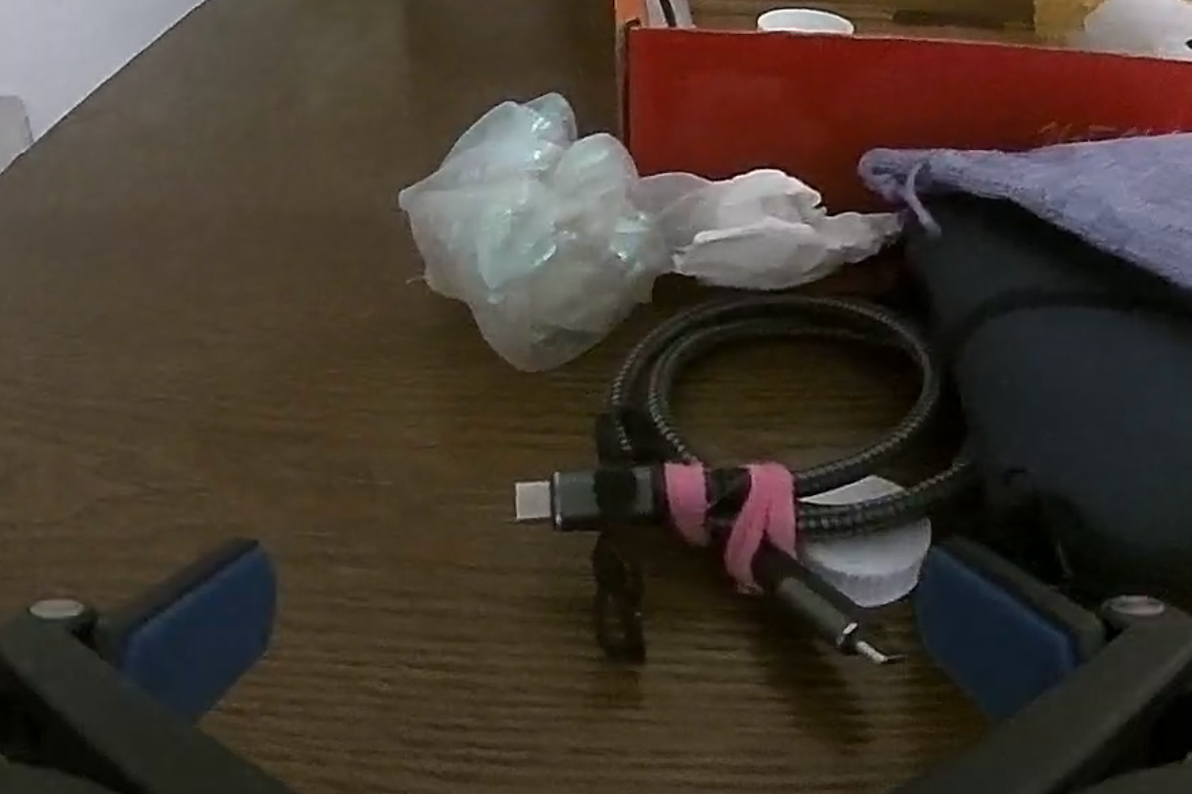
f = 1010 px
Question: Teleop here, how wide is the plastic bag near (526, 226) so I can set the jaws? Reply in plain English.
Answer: About 0.059 meters, judging by the image.

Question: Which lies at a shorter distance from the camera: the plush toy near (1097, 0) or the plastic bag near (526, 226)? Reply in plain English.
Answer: It looks like the plastic bag is nearer.

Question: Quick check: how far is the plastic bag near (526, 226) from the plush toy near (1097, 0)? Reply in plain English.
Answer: Somewhere around 0.298 meters.

